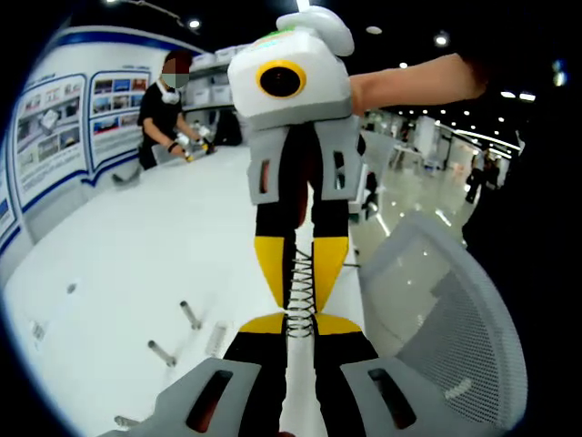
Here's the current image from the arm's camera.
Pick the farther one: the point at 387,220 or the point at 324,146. point at 387,220
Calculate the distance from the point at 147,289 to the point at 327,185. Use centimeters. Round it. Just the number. 35
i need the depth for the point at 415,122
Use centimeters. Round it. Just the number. 445
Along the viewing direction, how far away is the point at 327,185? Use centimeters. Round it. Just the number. 11
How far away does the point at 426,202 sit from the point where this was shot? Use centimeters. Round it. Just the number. 313
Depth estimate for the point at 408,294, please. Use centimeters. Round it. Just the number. 25
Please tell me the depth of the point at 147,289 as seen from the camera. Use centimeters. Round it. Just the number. 26
